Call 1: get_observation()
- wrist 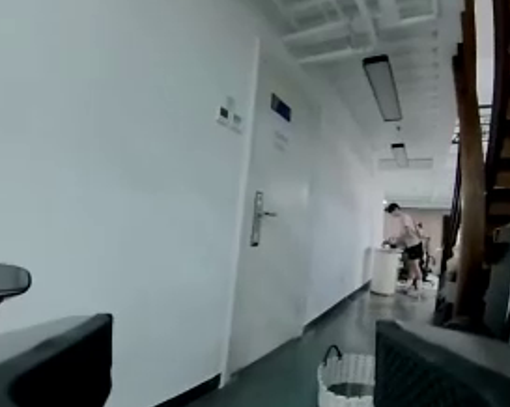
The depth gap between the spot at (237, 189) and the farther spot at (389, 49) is 67 cm.
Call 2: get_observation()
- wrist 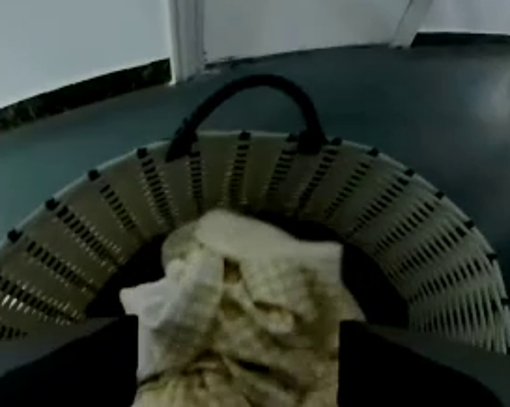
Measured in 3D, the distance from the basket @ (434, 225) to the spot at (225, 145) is 24 cm.
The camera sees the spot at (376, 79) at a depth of 97 cm.
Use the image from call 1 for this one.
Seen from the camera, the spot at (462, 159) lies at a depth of 176 cm.
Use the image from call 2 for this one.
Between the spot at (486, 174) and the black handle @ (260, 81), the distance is 107 cm.
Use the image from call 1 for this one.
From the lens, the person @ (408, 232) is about 432 cm away.
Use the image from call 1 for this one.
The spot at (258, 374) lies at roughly 165 cm from the camera.
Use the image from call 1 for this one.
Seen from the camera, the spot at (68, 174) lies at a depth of 79 cm.
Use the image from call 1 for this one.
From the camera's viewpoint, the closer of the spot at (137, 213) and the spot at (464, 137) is the spot at (137, 213).
